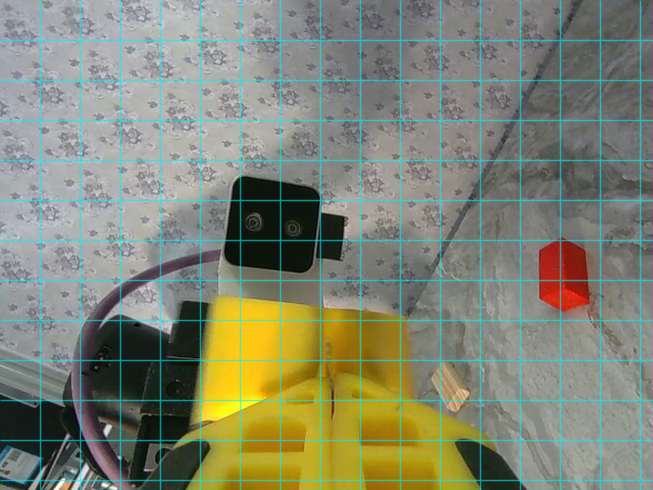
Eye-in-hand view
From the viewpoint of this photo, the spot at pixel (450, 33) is 66.3 cm away.
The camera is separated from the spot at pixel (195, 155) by 65.2 cm.
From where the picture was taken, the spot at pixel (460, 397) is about 44.8 cm away.
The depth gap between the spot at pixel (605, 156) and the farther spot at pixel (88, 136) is 21.1 cm.
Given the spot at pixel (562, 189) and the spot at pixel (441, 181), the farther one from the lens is the spot at pixel (441, 181).
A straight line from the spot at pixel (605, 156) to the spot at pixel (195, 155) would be 56.5 cm long.
